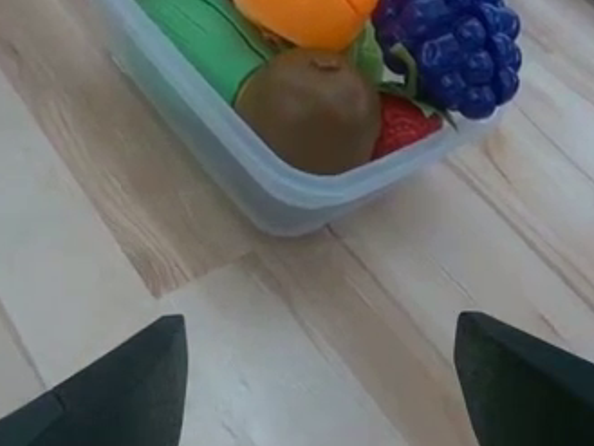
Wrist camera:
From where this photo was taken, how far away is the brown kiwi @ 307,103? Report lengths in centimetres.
18.7 centimetres.
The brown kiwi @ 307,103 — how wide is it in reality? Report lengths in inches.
1.8 inches.
